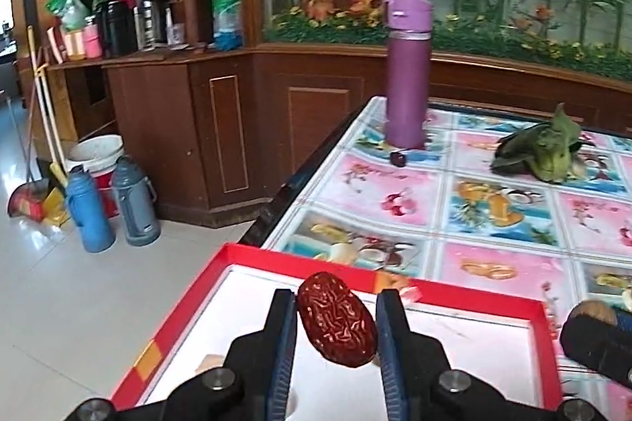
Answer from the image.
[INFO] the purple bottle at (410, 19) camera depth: 19 in
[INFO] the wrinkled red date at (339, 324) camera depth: 4 in
